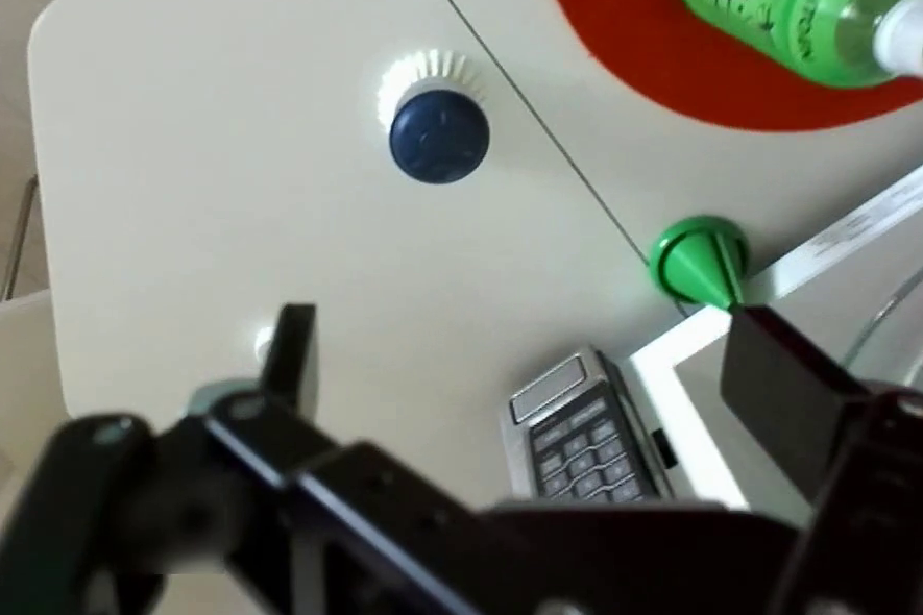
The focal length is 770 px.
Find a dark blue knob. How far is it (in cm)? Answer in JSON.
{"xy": [442, 127], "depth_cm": 43.2}
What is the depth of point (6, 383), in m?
0.959
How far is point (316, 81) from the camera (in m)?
0.500
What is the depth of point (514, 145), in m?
0.520
